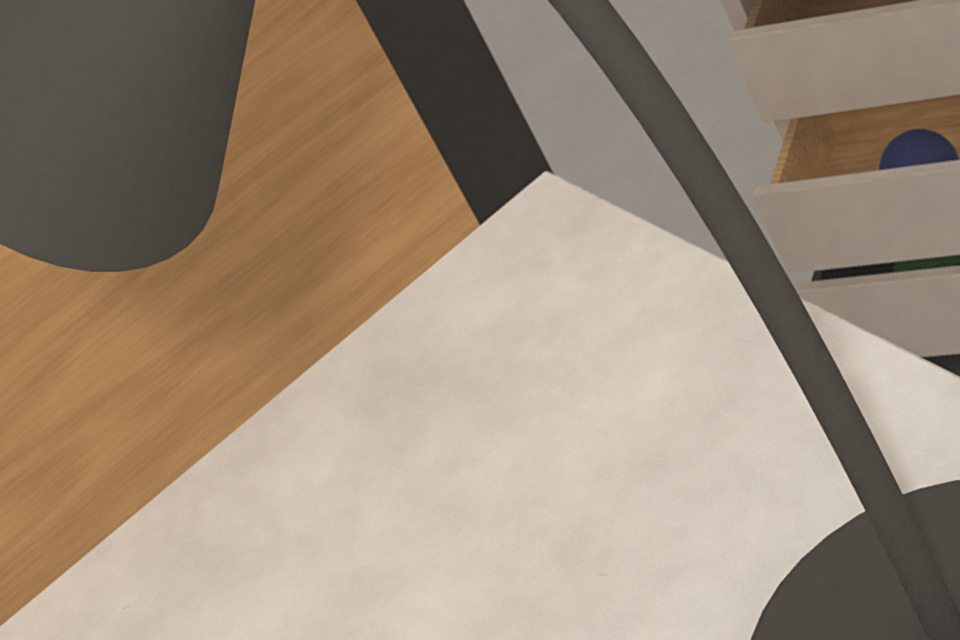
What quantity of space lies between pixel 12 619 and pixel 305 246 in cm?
27.1

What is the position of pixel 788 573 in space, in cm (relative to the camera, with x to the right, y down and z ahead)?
(10.2, 8.4, 79.2)

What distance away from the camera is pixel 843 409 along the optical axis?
0.678 meters

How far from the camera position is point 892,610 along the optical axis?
75.6 cm

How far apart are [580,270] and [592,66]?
167.4cm

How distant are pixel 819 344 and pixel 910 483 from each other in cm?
16.9

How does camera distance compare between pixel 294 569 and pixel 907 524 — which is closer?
pixel 907 524

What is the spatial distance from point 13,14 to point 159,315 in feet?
1.752

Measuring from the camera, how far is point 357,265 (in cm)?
118.6

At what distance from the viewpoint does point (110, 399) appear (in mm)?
1134

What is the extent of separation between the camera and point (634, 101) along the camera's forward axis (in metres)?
0.613

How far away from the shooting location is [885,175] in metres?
1.926

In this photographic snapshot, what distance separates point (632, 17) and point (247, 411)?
1570 millimetres

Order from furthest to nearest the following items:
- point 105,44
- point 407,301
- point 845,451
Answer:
point 407,301 → point 845,451 → point 105,44

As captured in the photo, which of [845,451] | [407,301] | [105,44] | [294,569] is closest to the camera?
[105,44]

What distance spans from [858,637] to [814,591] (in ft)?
0.089

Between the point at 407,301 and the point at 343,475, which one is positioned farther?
the point at 407,301

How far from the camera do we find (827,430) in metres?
0.684

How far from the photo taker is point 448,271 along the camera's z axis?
3.352ft

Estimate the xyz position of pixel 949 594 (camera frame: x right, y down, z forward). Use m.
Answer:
(0.143, 0.084, 0.731)

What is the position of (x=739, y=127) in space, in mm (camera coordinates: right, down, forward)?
(263, -195, 2438)

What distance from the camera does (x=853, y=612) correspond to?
2.499ft
